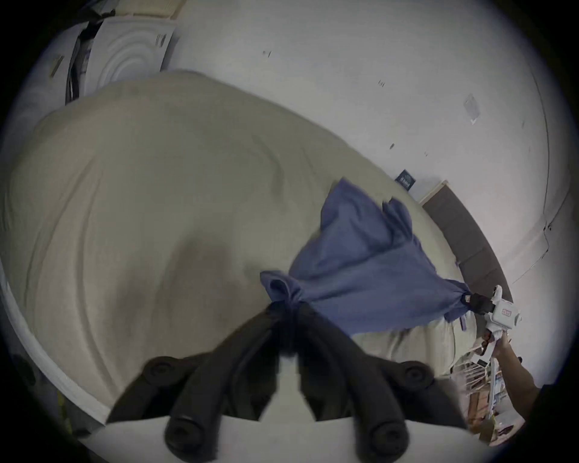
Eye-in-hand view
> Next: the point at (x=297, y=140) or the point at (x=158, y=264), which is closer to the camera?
That would be the point at (x=158, y=264).
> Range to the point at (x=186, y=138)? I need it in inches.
About 9in.
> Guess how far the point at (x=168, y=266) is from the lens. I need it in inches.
5in or so.
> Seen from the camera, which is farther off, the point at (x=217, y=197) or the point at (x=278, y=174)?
the point at (x=278, y=174)
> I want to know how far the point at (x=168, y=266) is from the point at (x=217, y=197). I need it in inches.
Straight line: 4in.
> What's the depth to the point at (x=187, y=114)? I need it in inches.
Depth: 11in.
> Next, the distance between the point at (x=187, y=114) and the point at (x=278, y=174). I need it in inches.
It comes to 11in.
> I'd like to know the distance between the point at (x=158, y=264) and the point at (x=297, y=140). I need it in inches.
I'd say 19in.
